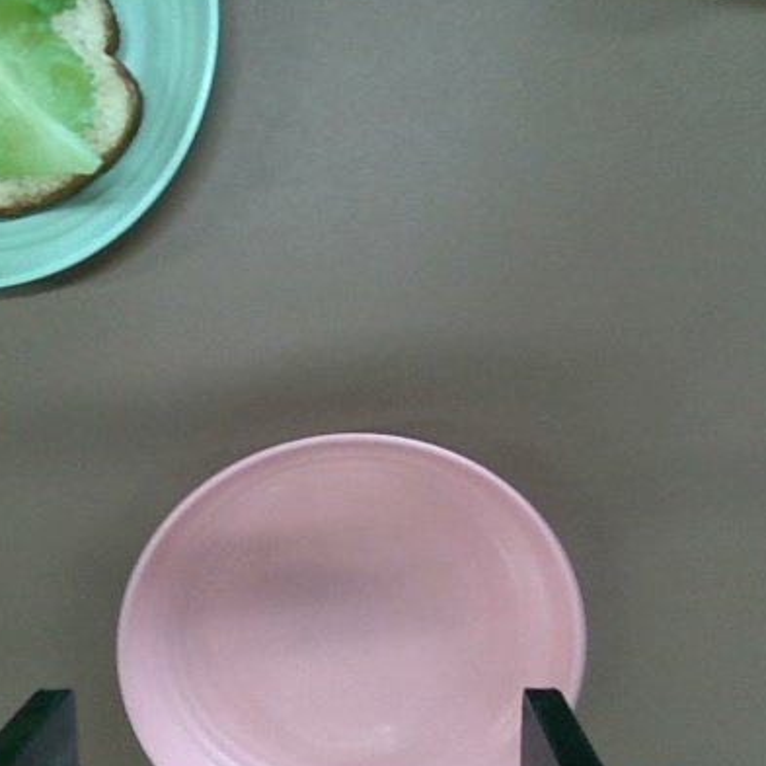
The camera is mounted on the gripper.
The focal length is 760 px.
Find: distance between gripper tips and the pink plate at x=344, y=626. approx 183 mm
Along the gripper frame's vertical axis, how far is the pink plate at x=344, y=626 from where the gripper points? 48 mm down
